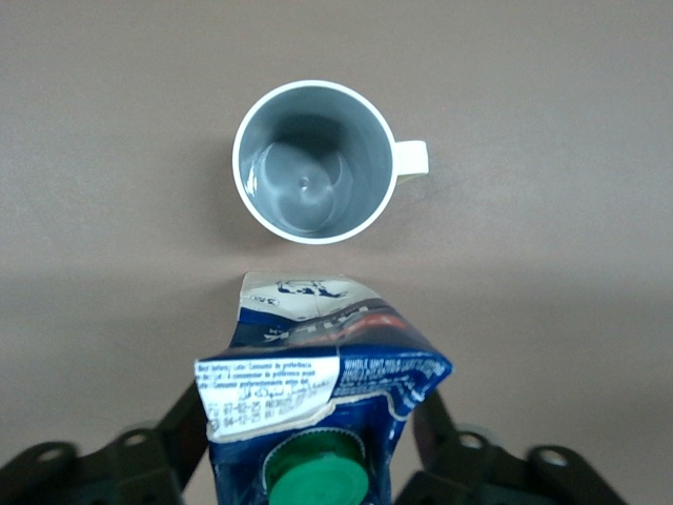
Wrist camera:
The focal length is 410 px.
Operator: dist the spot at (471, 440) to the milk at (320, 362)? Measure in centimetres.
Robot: 4.7cm
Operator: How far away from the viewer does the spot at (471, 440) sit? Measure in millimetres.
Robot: Around 111mm.
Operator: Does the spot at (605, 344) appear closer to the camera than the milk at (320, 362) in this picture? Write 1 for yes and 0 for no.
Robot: 0
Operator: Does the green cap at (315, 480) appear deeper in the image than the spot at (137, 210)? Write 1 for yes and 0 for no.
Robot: 0
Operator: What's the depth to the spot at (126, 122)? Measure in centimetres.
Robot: The spot at (126, 122) sits about 27.3cm away.
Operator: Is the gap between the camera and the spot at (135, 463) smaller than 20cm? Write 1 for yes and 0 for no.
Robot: 1
